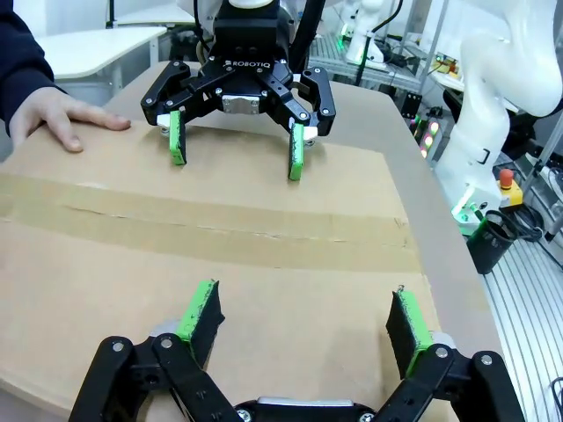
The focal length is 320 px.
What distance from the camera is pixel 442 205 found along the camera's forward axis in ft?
1.41

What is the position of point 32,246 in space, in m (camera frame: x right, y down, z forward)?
(-0.150, 0.019, 0.149)

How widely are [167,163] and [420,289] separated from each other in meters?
0.20

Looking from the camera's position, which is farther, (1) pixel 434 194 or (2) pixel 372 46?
(2) pixel 372 46

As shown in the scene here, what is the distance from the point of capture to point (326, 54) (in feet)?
4.99

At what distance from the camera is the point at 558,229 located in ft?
2.14

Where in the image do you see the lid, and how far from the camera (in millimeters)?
(220, 265), 164 millimeters

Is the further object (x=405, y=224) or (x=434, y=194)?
(x=434, y=194)

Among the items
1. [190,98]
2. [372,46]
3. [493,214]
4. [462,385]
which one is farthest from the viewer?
[372,46]

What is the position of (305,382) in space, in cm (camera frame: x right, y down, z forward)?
(1.0, 7.1, 12.2)

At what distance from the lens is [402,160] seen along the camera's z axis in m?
0.50

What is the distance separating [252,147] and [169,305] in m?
0.16

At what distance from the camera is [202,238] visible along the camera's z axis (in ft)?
0.58

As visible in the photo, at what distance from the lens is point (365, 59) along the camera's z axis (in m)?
1.38

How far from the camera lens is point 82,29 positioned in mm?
1279

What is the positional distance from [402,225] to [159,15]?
184.2cm

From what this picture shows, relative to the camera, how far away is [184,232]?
17.8cm

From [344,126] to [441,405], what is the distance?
50.7 centimetres
